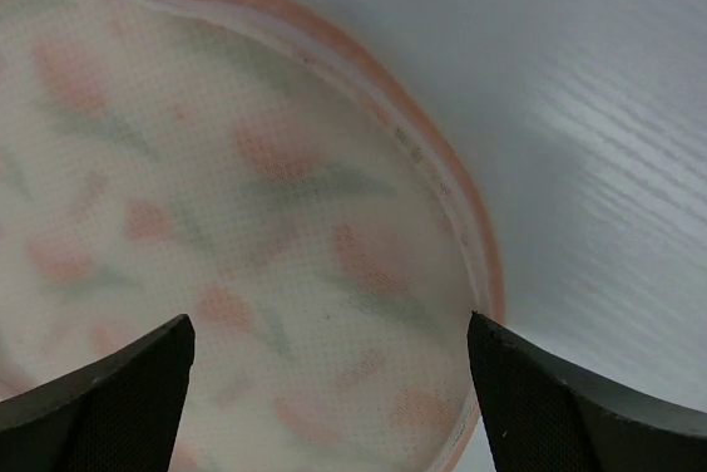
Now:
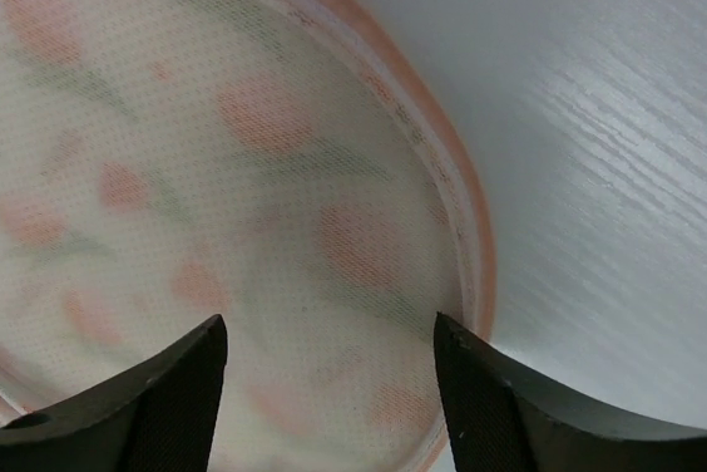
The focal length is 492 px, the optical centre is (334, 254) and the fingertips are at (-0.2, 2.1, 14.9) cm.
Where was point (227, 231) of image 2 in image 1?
[248, 253]
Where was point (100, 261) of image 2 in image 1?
[127, 292]
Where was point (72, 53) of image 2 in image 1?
[98, 102]
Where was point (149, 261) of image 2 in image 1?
[174, 288]
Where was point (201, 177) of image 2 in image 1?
[220, 206]
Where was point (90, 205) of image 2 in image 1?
[117, 239]
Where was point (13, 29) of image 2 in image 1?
[44, 85]
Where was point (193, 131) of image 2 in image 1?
[211, 164]
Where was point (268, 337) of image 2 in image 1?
[292, 349]
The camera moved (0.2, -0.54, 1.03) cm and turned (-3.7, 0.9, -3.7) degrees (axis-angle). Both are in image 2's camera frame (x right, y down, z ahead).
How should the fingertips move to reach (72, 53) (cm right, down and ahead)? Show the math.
Match in image 1: (98, 102)
Lens distortion: small, but there's too little parallax to triangulate reliably
Depth by eye ~ 14.8 cm
Right of the camera = (x - centre x) * depth / focal length = (72 - 334) * 14.8 / 492 = -7.9 cm
Down from the camera = (y - centre y) * depth / focal length = (53 - 254) * 14.8 / 492 = -6.0 cm
From the fingertips = (right, down, depth) - fingertips = (-7.9, -6.0, 14.8) - (-0.2, 2.1, 14.9) = (-7.7, -8.1, -0.1) cm
Between the fingers? no
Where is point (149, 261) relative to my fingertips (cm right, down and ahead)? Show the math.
Match in image 1: (174, 288)
Lens distortion: small
Corrected for the turn = (174, 288) rotated by (3.7, -0.9, 3.7) degrees = (165, 246)
Shift in x = 165 - 149 = 16 px
Pixels from centre = 165 - 334 = -169 px
Depth = (focal length * move right - pixels from centre * move ahead) / shift = (492 * 0.2 - (-169) * 1.03) / 16 = (98.4 - (-174.07)) / 16 = 272.47 / 16 = 17.0 cm
Right of the camera = (x - centre x) * depth / focal length = (149 - 334) * 17.0 / 492 = -6.4 cm
Down from the camera = (y - centre y) * depth / focal length = (261 - 254) * 17.0 / 492 = 0.2 cm
From the fingertips = (right, down, depth) - fingertips = (-6.4, 0.2, 17.0) - (-0.2, 2.1, 14.9) = (-6.2, -1.9, 2.1) cm
Between the fingers? no
